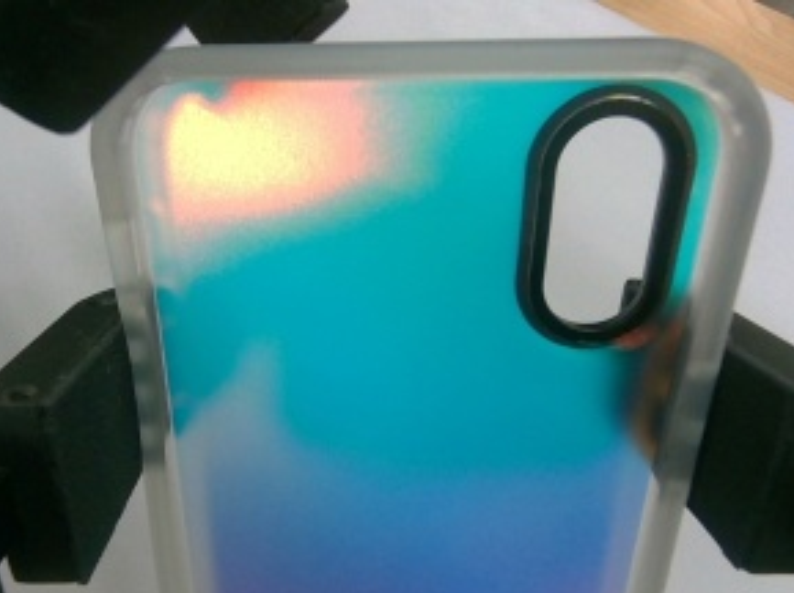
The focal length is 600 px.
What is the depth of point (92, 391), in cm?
7.2
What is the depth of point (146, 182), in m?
0.073
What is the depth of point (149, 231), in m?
0.075
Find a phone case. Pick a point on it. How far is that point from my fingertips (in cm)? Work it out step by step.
Where the fingertips would meet: at (391, 375), depth ≈ 11.2 cm
Phone case: at (292, 333), depth ≈ 7.9 cm
Forward = object depth − fingertip depth = 7.9 − 11.2 = -3.3 cm
Right of the fingertips ≈ -1.6 cm
Down from the fingertips ≈ -0.8 cm
Total distance = √(forward² + right² + down²) = √((-3.3)² + (-1.6)² + (-0.8)²) = 3.8 cm
